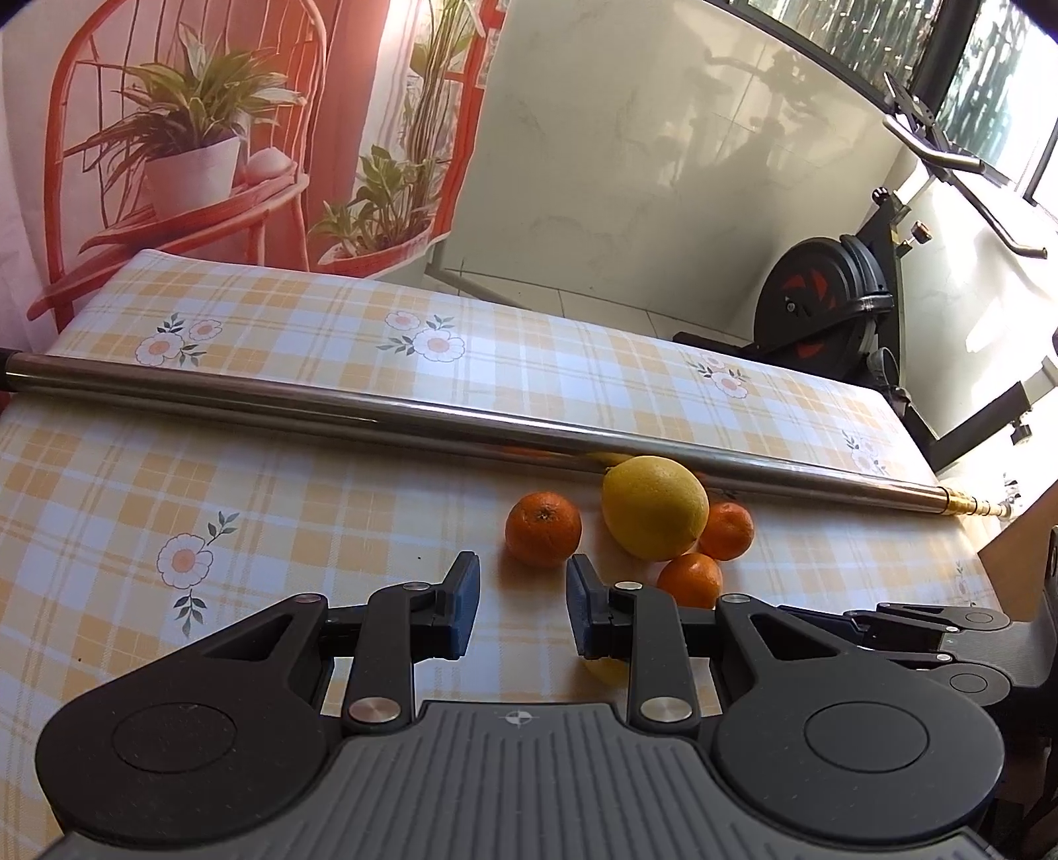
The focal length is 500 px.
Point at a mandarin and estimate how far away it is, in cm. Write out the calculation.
Location: (544, 528)
Endpoints: (504, 530), (582, 530)
Apparent span = 582 − 504 = 78 px
True span ≈ 3.9 cm
Depth = focal length × true span / apparent span = 500 × 3.9 / 78 = 25.0 cm
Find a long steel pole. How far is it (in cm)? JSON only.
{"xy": [463, 424], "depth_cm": 27.6}
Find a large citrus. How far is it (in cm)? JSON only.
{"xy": [655, 507], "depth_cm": 24.6}
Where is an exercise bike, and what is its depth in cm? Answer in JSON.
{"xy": [827, 311], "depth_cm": 103.1}
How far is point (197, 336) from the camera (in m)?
0.30
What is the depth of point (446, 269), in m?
1.30
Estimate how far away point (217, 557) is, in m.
0.21
